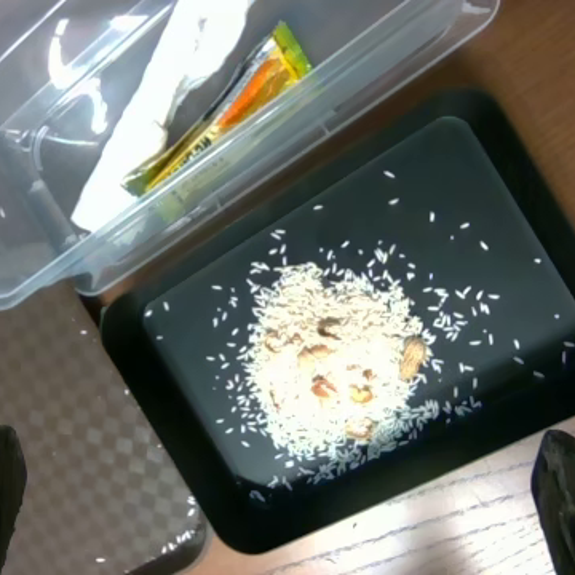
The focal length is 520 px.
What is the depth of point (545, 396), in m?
0.305
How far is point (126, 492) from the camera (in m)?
0.386
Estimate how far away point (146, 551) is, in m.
0.389
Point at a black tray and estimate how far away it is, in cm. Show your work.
Location: (444, 160)
Endpoints: (174, 458), (566, 221)
Apparent span = √((566 − 174)² + (458 − 221)²) = 458 px
Actual span ≈ 28.3 cm
Distance = focal length × actual span / apparent span = 520 × 28.3 / 458 = 32.1 cm
